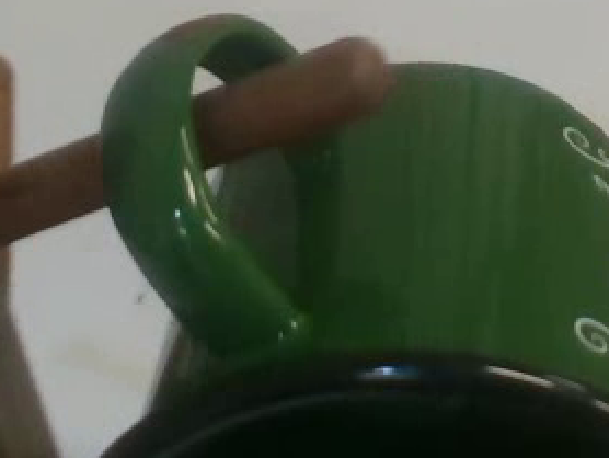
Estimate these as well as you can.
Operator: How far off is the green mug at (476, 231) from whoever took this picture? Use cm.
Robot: 16 centimeters
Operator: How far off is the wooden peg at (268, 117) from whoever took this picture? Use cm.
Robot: 16 centimeters
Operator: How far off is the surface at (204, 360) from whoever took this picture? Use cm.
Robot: 15 centimeters
